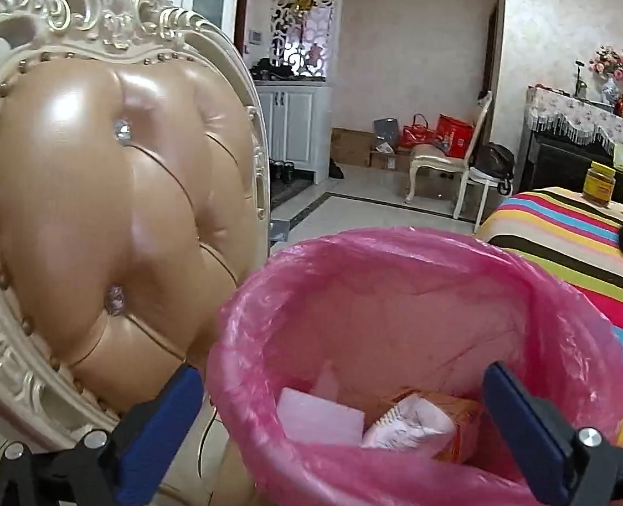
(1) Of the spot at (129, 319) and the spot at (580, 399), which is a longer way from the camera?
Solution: the spot at (129, 319)
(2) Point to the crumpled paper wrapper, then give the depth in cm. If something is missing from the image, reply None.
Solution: (408, 426), 20.8 centimetres
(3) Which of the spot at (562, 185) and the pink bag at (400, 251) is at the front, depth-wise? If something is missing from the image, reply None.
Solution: the pink bag at (400, 251)
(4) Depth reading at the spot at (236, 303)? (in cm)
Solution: about 19.2 centimetres
